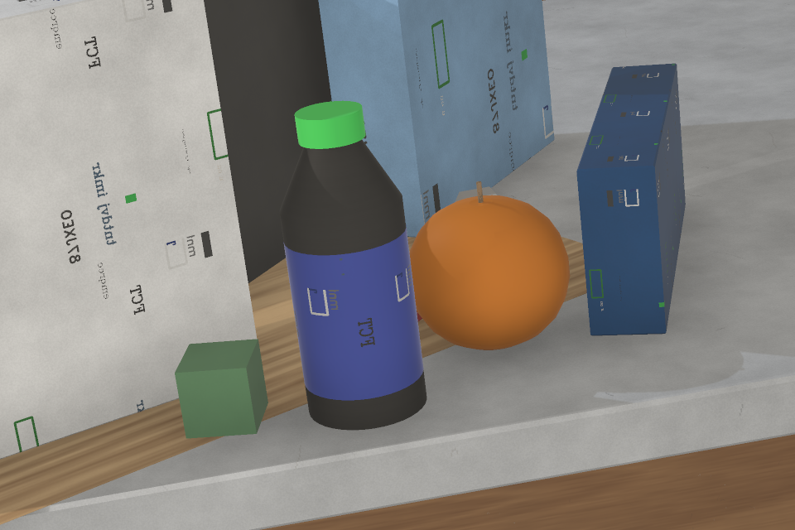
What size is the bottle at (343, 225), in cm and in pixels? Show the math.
True size ≈ 14.9 cm
Opposite edges: (326, 102), (372, 428)
Size in pixels = sqrt((372 - 326)^2 + (428 - 102)^2) = 329 px
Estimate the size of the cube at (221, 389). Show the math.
True size ≈ 4.5 cm
Opposite edges: (218, 342), (225, 436)
Size in pixels = sqrt((225 - 218)^2 + (436 - 342)^2) = 94 px
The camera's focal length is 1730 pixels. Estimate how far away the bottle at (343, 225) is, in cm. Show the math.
Distance = focal length * true size / size in pixels = 1730 * 14.9 / 329 = 78.3 cm
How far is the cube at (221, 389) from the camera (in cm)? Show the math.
Distance = focal length * true size / size in pixels = 1730 * 4.5 / 94 = 82.8 cm
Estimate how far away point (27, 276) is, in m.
0.783
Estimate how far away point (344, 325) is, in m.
0.765
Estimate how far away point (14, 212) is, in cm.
77.3
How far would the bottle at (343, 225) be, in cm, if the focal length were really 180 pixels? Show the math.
Distance = focal length * true size / size in pixels = 180 * 14.9 / 329 = 8.2 cm
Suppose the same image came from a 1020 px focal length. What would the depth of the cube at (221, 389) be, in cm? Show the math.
Distance = focal length * true size / size in pixels = 1020 * 4.5 / 94 = 48.8 cm
